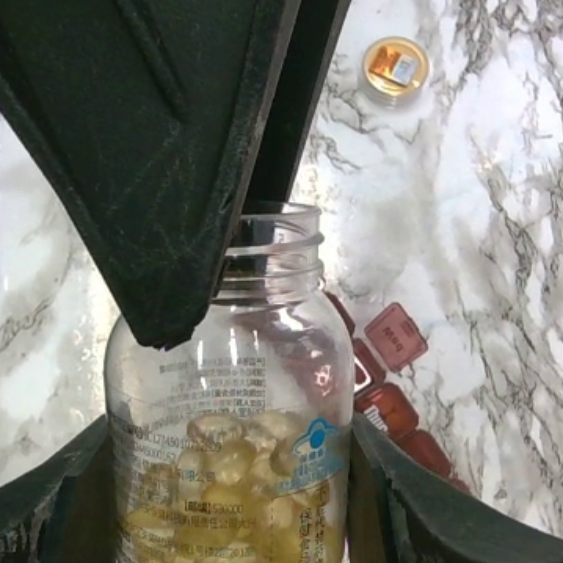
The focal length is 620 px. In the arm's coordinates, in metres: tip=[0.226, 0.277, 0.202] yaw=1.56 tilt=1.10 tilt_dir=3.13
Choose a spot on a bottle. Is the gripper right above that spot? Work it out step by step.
Bottle: pixel (229, 422)
Going straight down, the gripper lands at: (234, 429)
Offset right in the image ≈ 0.001 m
Offset up in the image ≈ -0.003 m
Image right, in the arm's axes = (cos(yaw), sin(yaw)) = (cos(1.56), sin(1.56)) = (0.011, 1.000)
Image up, in the arm's axes = (-sin(yaw), cos(yaw)) = (-1.000, 0.011)
Move = offset right × image right + offset up × image up = 0.001 × (0.011, 1.000) + (-0.003) × (-1.000, 0.011) = (0.003, 0.001) m
Target = tip + move = (0.226, 0.277) + (0.003, 0.001) = (0.229, 0.278) m
Distance to move = √(0.003² + 0.001²) = 0.003 m
Lined up (within 0.02 m)? 0.003 < 0.02, so yes
